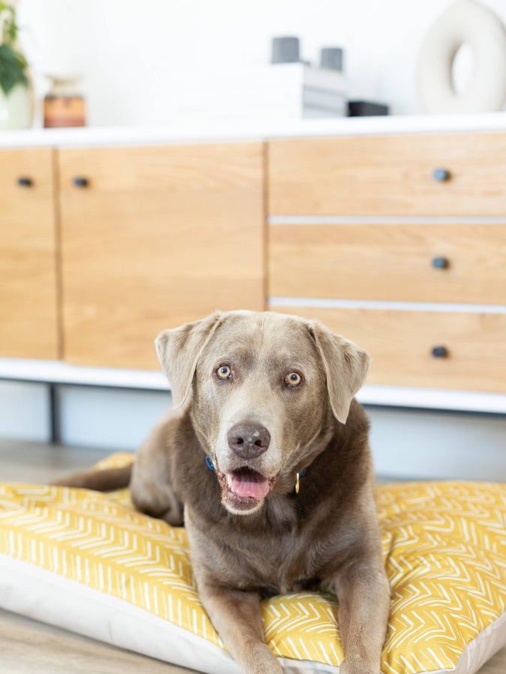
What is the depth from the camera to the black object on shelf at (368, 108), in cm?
324.0
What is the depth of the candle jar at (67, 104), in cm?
345.3
